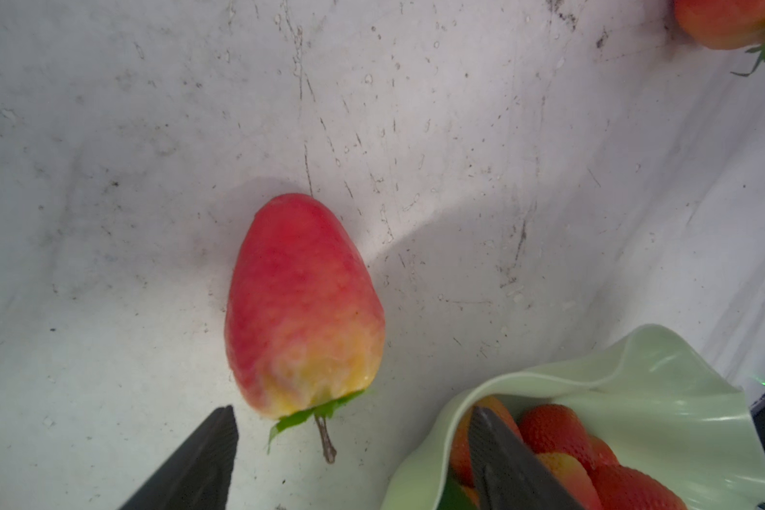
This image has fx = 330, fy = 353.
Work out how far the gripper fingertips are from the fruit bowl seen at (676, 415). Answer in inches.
6.8
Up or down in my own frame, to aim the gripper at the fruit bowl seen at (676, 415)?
down
